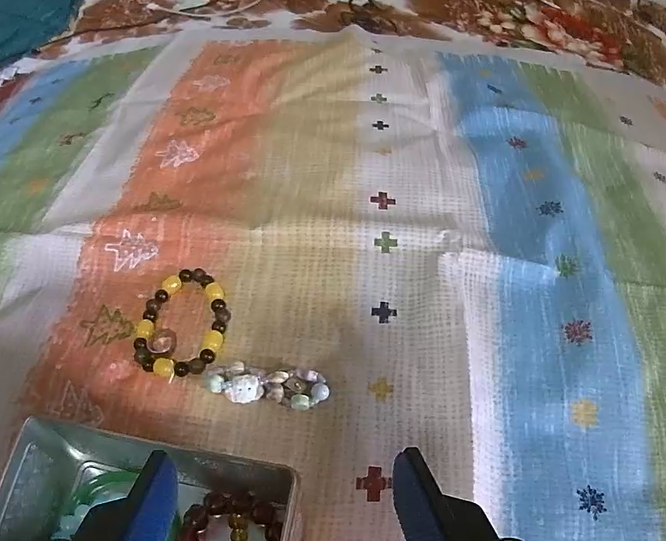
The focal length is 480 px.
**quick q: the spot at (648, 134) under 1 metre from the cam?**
yes

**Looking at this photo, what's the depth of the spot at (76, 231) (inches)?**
Somewhere near 13.8 inches.

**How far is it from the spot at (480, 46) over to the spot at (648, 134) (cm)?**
Estimated: 26.4 centimetres.

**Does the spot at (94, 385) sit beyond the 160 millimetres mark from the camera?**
yes

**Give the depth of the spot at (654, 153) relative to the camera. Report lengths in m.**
Maybe 0.476 metres.

